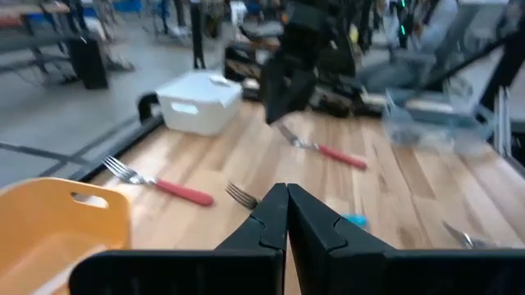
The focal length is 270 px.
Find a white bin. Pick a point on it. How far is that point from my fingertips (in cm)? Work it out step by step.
Where the fingertips would meet: at (289, 196), depth ≈ 11.0 cm
White bin: at (201, 100), depth ≈ 51.2 cm
Ahead = object depth - fingertip depth = 51.2 - 11.0 = 40.2 cm
Right of the fingertips ≈ -13.2 cm
Down from the fingertips ≈ -11.6 cm
Total distance = √(ahead² + right² + down²) = √(40.2² + (-13.2)² + (-11.6)²) = 43.9 cm
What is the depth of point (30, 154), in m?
1.97
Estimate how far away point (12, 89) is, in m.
3.02
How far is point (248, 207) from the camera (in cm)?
38.1
